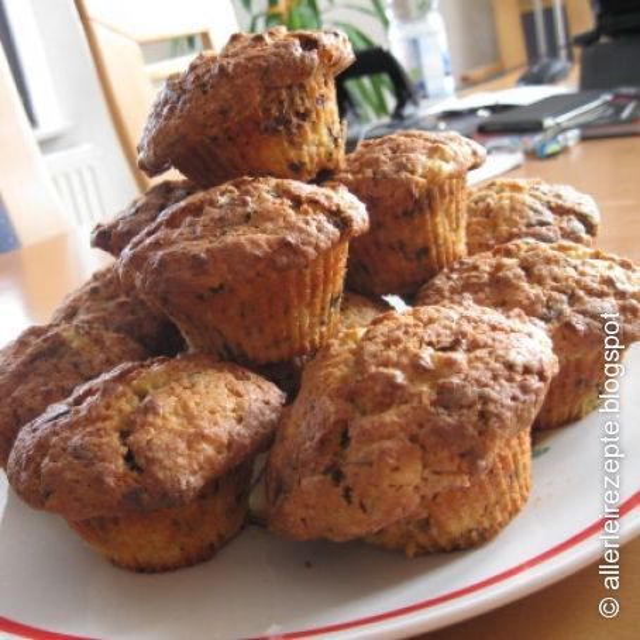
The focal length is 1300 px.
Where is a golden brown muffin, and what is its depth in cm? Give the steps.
Location: (408, 425)
Edges: (269, 518), (546, 337)
Size in pixels = √((546 - 269)² + (518 - 337)²) = 331 px
Actual size ≈ 8.3 cm
Distance from the camera = focal length × actual size / size in pixels = 1300 × 8.3 / 331 = 32.6 cm
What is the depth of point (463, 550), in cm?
32.8
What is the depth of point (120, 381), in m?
0.341
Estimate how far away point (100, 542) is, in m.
0.336
